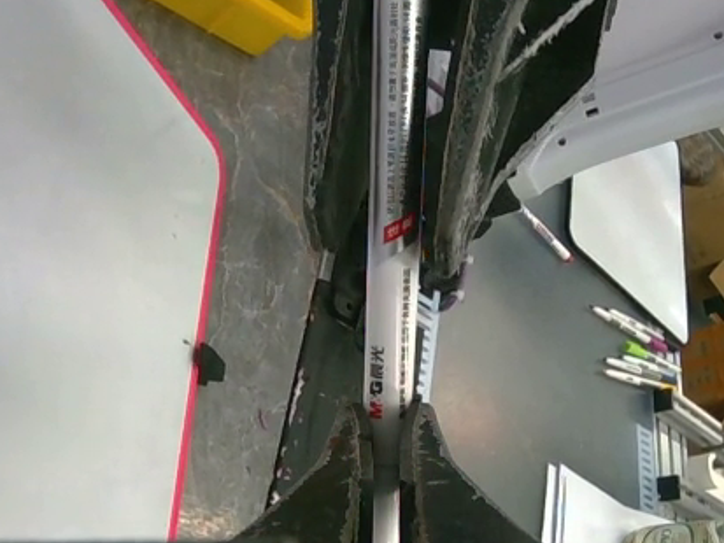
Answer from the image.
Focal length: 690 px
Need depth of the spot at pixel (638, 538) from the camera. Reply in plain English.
Depth: 26.2 inches.
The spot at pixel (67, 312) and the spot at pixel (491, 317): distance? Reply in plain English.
It comes to 17.4 inches.
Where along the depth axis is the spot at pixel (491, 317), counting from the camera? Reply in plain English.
It's 26.3 inches away.
